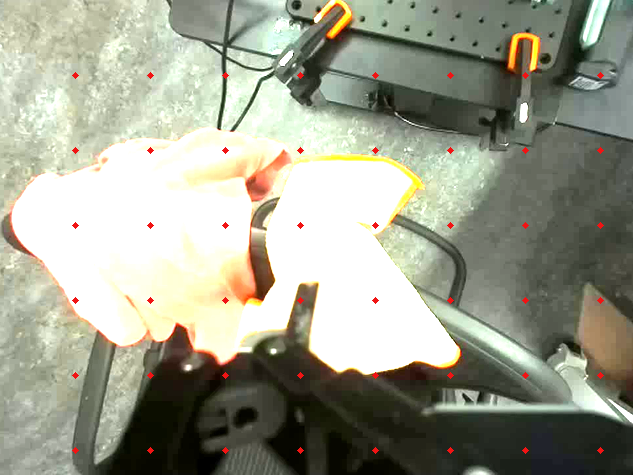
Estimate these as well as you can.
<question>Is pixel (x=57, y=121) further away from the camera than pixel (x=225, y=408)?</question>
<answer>yes</answer>
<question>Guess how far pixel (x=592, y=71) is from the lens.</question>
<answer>~18.0 inches</answer>
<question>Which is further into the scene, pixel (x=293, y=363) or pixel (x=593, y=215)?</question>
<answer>pixel (x=593, y=215)</answer>
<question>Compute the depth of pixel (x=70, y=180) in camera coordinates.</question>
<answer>~15.7 inches</answer>
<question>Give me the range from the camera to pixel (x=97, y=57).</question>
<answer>~56.9 inches</answer>
